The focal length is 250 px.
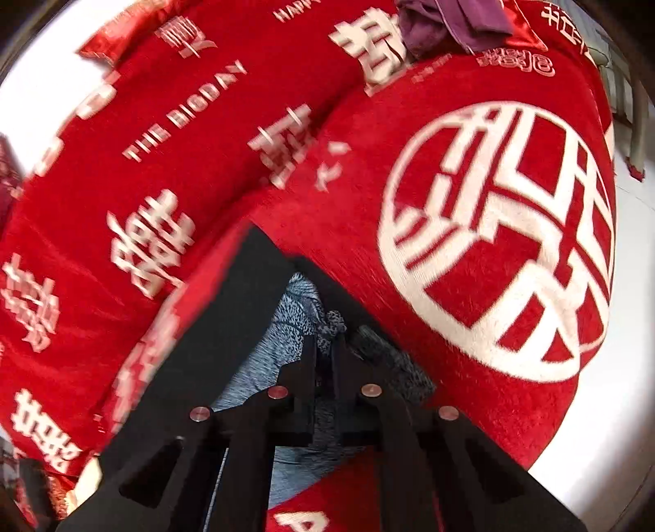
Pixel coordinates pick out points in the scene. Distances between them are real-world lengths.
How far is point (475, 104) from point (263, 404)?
0.352 m

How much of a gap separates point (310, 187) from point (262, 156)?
146 millimetres

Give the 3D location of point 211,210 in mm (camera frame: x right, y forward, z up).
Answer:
(-198, 415, 125)

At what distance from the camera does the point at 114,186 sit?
13.22 inches

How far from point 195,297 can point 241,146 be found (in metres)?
0.279

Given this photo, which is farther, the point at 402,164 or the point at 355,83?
the point at 355,83

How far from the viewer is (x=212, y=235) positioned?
0.432 metres

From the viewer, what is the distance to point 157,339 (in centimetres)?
35.8

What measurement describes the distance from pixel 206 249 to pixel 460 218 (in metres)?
0.413

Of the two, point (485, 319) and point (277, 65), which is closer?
point (485, 319)

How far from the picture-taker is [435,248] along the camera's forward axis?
0.165 meters

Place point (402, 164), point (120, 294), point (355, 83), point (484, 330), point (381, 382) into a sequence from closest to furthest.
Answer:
1. point (381, 382)
2. point (484, 330)
3. point (402, 164)
4. point (120, 294)
5. point (355, 83)

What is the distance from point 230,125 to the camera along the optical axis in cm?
38.5

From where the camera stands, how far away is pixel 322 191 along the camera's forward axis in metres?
0.324

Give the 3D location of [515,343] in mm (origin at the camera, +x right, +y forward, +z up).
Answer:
(109, 107, -36)

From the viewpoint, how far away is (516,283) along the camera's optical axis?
122 millimetres

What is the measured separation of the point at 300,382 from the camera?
88 mm
